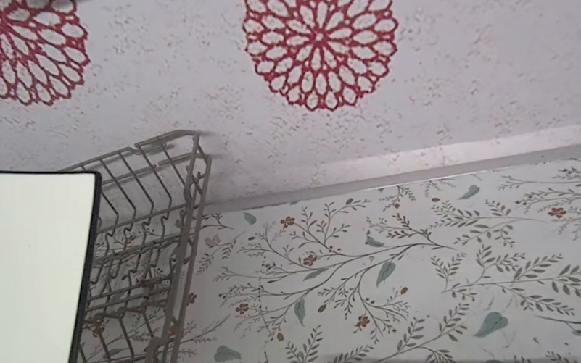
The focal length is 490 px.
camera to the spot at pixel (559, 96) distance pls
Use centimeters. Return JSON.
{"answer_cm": 55.1}
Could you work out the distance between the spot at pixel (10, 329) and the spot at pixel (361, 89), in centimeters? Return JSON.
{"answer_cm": 44.5}
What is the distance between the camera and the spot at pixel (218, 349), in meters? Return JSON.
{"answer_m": 0.492}
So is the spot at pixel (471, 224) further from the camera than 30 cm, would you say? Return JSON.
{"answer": true}
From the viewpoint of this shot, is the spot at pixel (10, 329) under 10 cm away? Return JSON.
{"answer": false}
